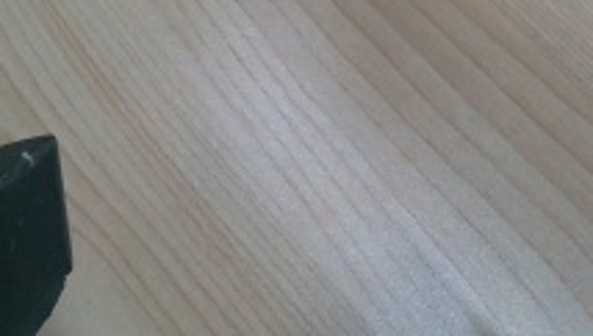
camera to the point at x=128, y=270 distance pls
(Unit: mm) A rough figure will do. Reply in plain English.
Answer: 146 mm, roughly.
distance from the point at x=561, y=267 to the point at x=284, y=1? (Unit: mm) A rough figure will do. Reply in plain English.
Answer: 108 mm
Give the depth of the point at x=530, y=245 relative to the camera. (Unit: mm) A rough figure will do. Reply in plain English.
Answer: Estimated at 146 mm.
